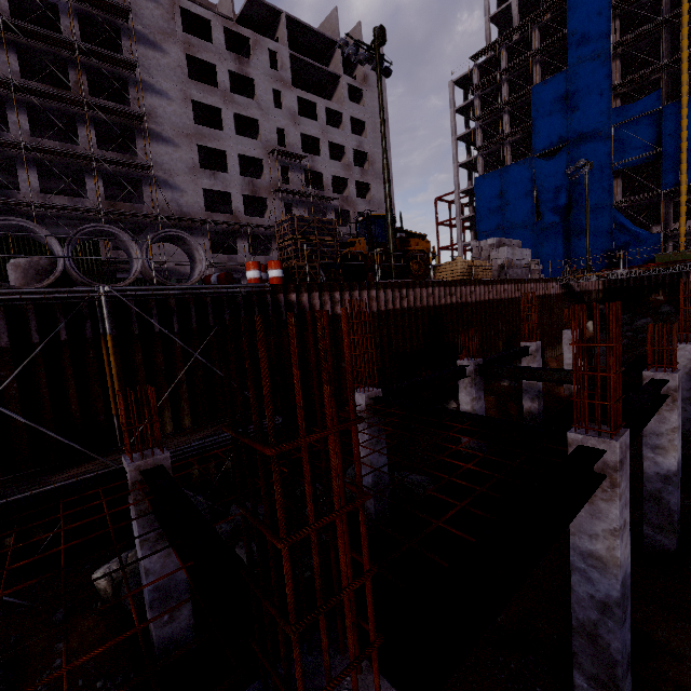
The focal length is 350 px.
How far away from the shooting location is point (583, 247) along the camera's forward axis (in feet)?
133

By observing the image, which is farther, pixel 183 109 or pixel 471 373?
pixel 183 109

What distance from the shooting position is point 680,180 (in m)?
33.3

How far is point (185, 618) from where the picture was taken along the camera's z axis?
5.91 meters

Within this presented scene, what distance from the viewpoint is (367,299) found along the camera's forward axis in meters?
14.6

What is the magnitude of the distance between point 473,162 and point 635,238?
23.0m

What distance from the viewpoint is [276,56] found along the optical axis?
38031 mm

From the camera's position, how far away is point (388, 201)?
1633 cm

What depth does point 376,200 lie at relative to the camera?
4781 cm

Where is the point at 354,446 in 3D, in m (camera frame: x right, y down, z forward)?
(0.05, 0.50, 1.72)

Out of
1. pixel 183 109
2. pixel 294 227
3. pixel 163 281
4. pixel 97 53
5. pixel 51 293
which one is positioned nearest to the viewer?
pixel 51 293

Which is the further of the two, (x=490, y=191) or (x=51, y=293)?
(x=490, y=191)

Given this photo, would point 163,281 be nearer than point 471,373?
Yes

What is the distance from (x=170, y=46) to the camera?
102 feet

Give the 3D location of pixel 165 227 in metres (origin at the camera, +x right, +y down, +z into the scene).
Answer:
(-16.19, -10.65, 31.12)

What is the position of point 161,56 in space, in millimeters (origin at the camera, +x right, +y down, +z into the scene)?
(-16317, -25601, 30625)

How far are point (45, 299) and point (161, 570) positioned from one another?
6.73 metres

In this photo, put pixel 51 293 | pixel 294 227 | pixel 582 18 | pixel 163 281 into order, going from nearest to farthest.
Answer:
1. pixel 51 293
2. pixel 163 281
3. pixel 294 227
4. pixel 582 18

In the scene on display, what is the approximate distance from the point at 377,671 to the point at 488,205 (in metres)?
54.8

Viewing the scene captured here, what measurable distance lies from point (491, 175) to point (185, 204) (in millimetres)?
39493

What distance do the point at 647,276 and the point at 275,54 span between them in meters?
45.1

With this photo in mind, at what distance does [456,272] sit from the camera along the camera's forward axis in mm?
21172

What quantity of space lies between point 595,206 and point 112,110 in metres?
48.3
